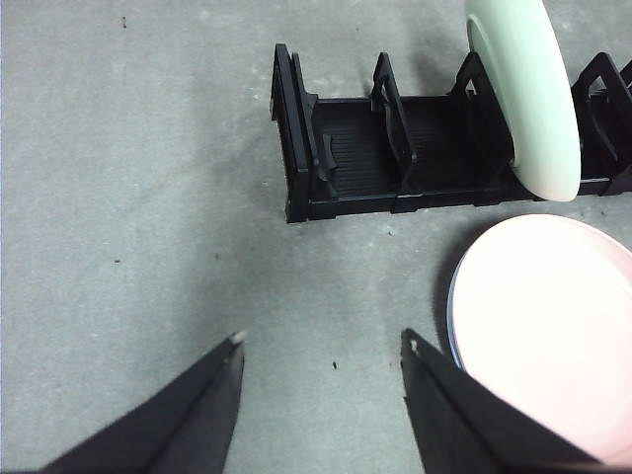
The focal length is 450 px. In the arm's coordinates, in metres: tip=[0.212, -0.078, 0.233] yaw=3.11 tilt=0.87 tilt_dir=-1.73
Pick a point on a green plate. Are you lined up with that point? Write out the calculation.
Green plate: pixel (528, 99)
Where the gripper would land if lowered vertically: (280, 431)
Offset right in the picture ~ 0.137 m
Offset up in the picture ~ 0.172 m
Picture right, in the arm's axes = (cos(yaw), sin(yaw)) = (cos(3.11), sin(3.11)) = (-1.000, 0.032)
Picture up, in the arm's axes = (-sin(yaw), cos(yaw)) = (-0.032, -1.000)
Move = offset right * picture right + offset up * picture up = 0.137 * (-1.000, 0.032) + 0.172 * (-0.032, -1.000) = (-0.143, -0.168) m
Goal = tip + move = (0.212, -0.078) + (-0.143, -0.168) = (0.069, -0.246) m
Length of the move = sqrt((-0.143)**2 + (-0.168)**2) = 0.221 m
Lined up (within 0.02 m)? 0.221 >= 0.02, so no
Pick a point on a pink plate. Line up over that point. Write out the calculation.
Pink plate: pixel (543, 316)
Where the gripper would land if lowered vertically: (280, 431)
Offset right in the picture ~ 0.211 m
Offset up in the picture ~ 0.087 m
Picture right, in the arm's axes = (cos(yaw), sin(yaw)) = (cos(3.11), sin(3.11)) = (-1.000, 0.032)
Picture up, in the arm's axes = (-sin(yaw), cos(yaw)) = (-0.032, -1.000)
Move = offset right * picture right + offset up * picture up = 0.211 * (-1.000, 0.032) + 0.087 * (-0.032, -1.000) = (-0.214, -0.080) m
Goal = tip + move = (0.212, -0.078) + (-0.214, -0.080) = (-0.002, -0.158) m
Length of the move = sqrt((-0.214)**2 + (-0.080)**2) = 0.228 m
Already lined up (within 0.02 m)? 0.228 >= 0.02, so no
